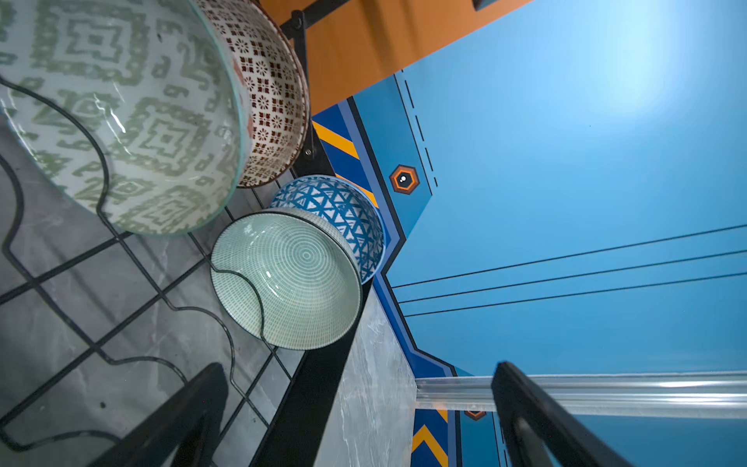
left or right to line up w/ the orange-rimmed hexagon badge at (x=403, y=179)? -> right
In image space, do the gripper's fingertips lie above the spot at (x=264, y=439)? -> yes
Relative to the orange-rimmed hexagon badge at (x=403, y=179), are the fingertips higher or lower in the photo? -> lower
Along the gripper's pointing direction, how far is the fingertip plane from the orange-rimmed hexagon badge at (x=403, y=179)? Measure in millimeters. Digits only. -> 333
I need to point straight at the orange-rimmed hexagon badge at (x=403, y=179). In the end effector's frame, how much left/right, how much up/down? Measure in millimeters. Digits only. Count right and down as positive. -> 65, 36
